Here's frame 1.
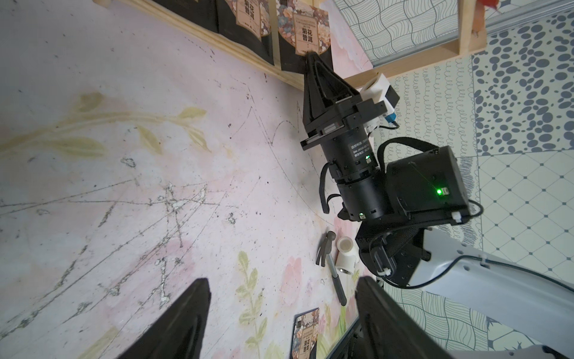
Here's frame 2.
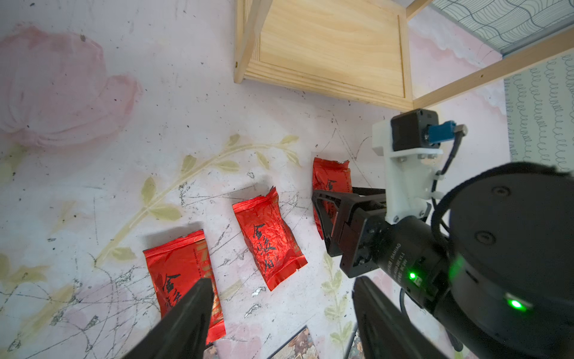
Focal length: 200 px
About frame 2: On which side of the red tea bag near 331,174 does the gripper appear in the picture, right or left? left
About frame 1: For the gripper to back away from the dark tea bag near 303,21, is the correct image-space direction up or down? down
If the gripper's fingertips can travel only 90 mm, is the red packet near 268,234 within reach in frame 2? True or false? False.
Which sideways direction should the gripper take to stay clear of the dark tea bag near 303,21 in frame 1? left
